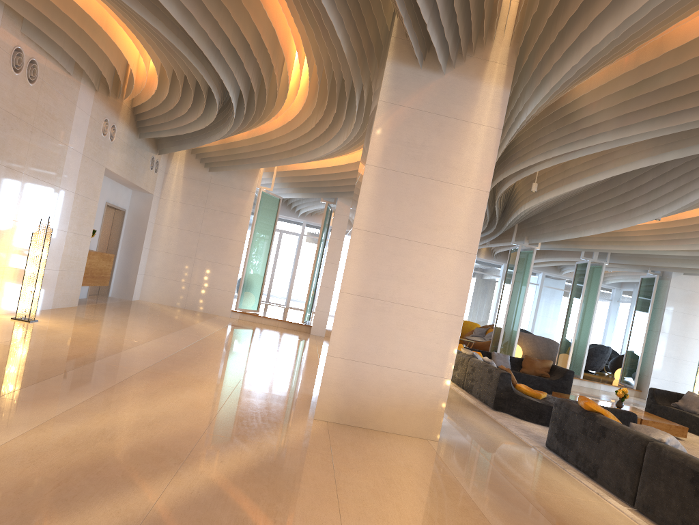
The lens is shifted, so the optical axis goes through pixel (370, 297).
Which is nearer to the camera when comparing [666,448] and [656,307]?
[666,448]

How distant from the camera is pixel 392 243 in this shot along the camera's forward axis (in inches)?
231

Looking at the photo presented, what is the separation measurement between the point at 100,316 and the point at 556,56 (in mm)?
8416

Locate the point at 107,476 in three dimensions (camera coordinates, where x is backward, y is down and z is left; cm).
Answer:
(-337, 99, 146)

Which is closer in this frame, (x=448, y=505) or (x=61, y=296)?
(x=448, y=505)

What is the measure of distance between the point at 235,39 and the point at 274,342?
6.38m

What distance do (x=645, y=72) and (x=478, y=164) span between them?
1796mm

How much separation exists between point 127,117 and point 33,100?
380cm

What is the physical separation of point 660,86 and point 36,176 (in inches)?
315

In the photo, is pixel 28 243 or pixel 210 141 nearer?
pixel 28 243

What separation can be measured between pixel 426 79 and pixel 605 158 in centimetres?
354

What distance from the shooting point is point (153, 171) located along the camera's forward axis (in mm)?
14213

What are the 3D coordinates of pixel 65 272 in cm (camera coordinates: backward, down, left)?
(-1026, -42, 517)

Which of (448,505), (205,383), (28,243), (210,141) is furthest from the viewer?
(210,141)

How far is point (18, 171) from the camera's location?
806 centimetres

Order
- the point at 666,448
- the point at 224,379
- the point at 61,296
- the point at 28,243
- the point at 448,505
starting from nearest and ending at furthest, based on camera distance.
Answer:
the point at 448,505, the point at 666,448, the point at 224,379, the point at 28,243, the point at 61,296

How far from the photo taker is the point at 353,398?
5.86 meters

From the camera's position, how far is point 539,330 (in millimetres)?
23940

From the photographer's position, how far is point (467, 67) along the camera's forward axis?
19.3 feet

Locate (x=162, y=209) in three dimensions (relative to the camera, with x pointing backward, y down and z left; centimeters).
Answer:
(-1519, -221, 523)

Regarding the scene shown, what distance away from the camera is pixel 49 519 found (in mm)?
2720

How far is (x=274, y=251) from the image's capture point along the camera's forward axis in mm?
22807

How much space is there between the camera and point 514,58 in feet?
19.5
